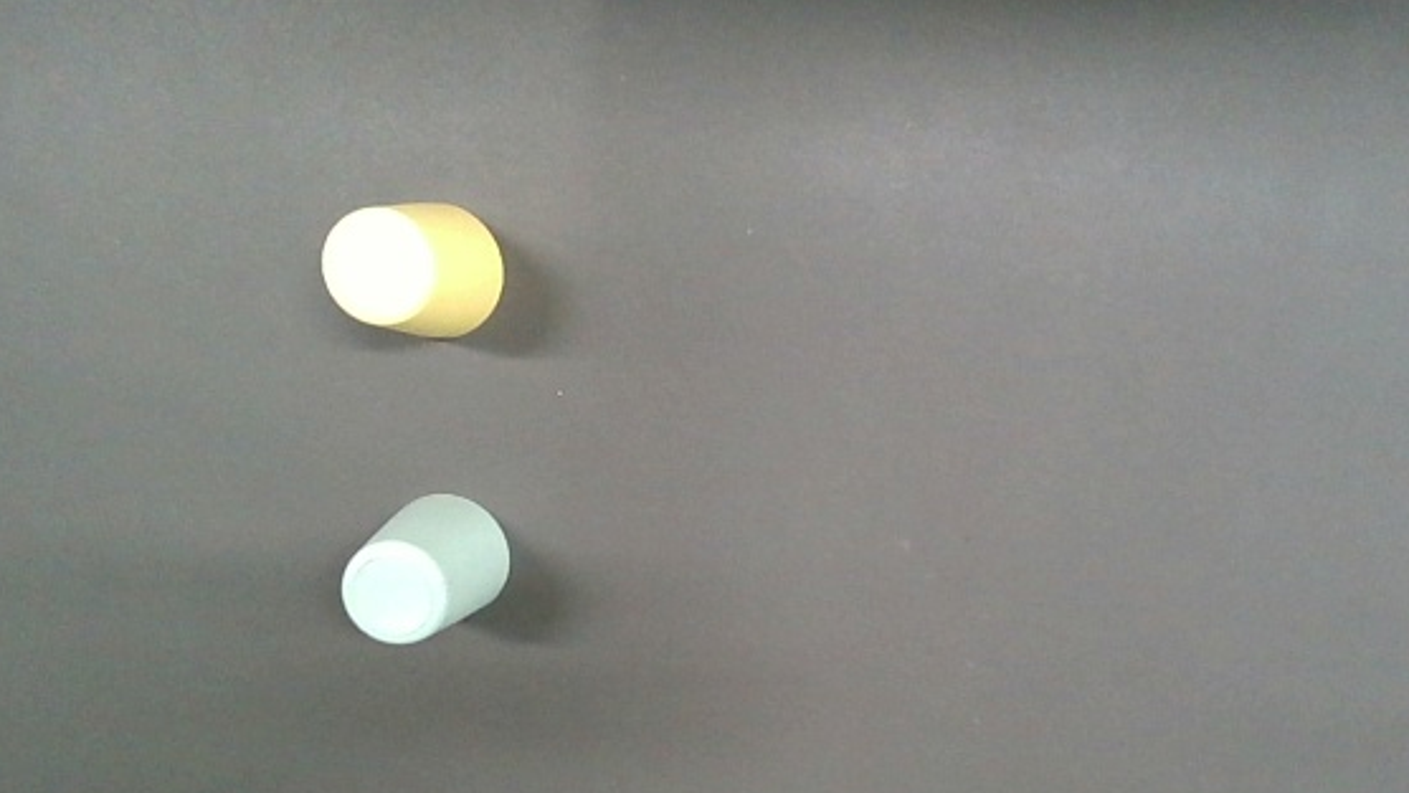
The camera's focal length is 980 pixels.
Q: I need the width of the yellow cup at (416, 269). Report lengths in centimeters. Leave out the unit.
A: 6.4
